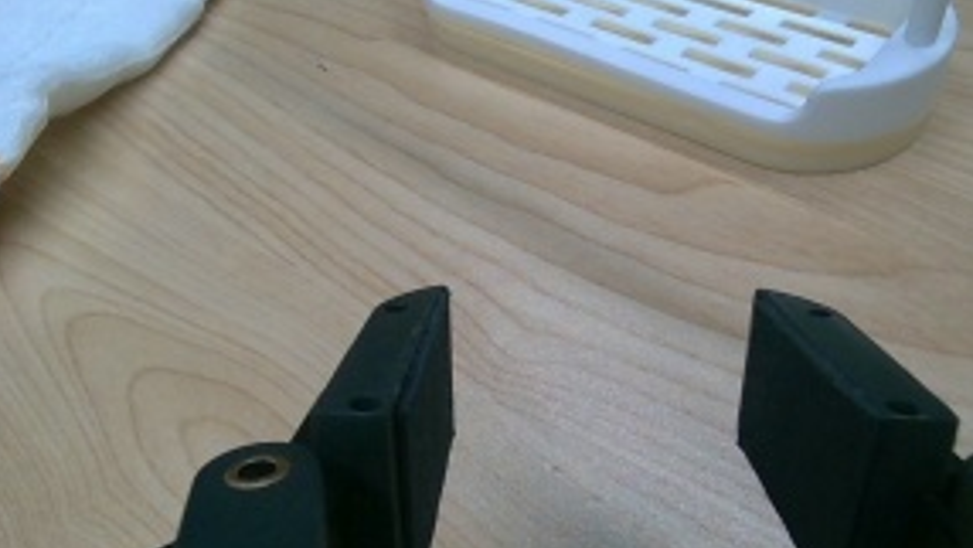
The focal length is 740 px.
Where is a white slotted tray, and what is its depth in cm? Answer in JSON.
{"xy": [821, 110], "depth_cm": 17.3}
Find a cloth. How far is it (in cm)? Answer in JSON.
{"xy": [8, 32], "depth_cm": 25.9}
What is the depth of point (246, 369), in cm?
16.7
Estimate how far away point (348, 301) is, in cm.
17.6
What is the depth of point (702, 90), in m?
0.19
